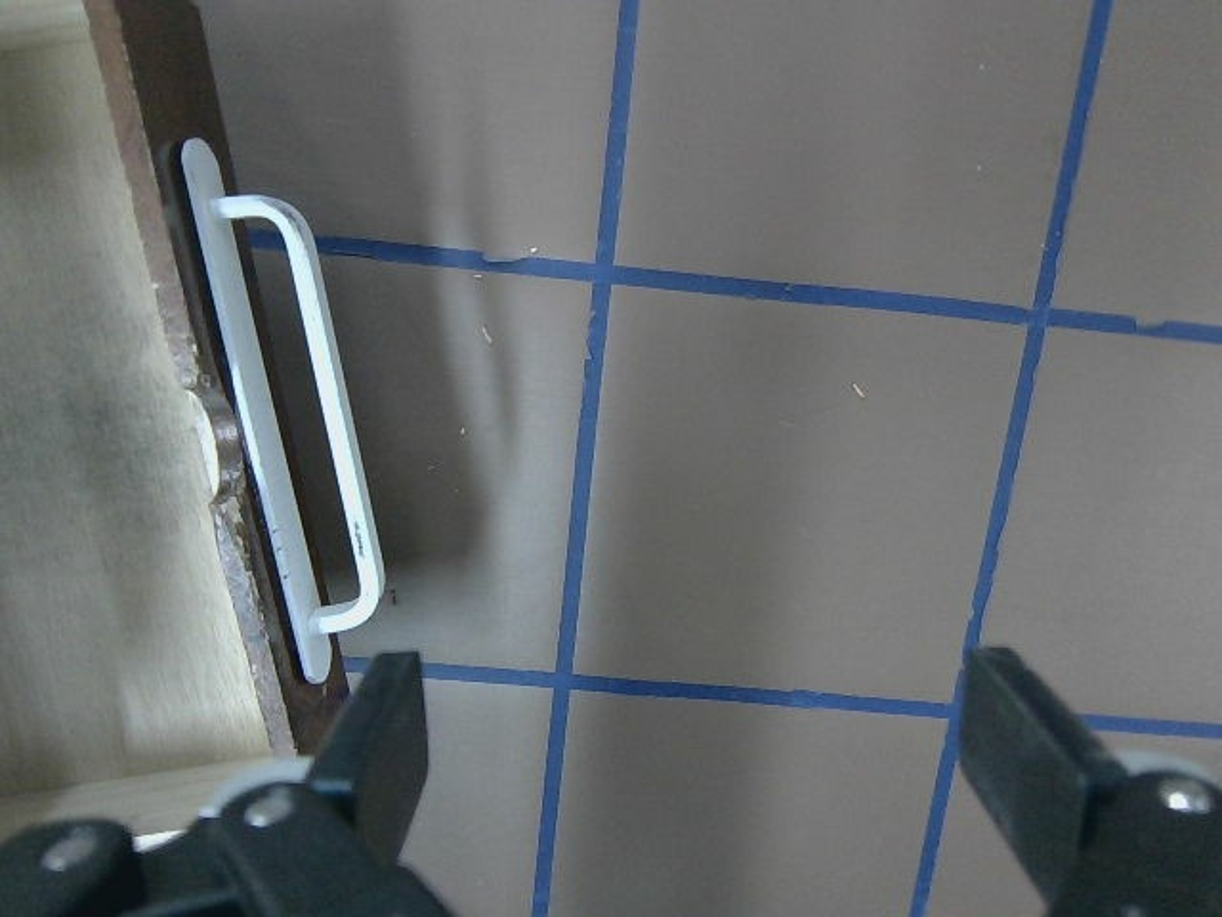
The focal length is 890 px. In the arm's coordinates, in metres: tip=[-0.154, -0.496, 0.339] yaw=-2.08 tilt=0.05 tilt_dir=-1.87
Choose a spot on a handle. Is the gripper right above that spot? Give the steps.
Handle: at (316, 619)
Where the gripper would land: (633, 406)
Offset right in the picture ~ -0.130 m
Offset up in the picture ~ -0.060 m
Picture right, in the arm's axes = (cos(yaw), sin(yaw)) = (cos(-2.08), sin(-2.08)) = (-0.487, -0.873)
Picture up, in the arm's axes = (-sin(yaw), cos(yaw)) = (0.873, -0.487)
Move = offset right * picture right + offset up * picture up = -0.130 * (-0.487, -0.873) + (-0.060) * (0.873, -0.487) = (0.011, 0.143) m
Goal = tip + move = (-0.154, -0.496) + (0.011, 0.143) = (-0.143, -0.353) m
Length of the move = sqrt(0.011**2 + 0.143**2) = 0.143 m
Lined up (within 0.02 m)? 0.143 >= 0.02, so no
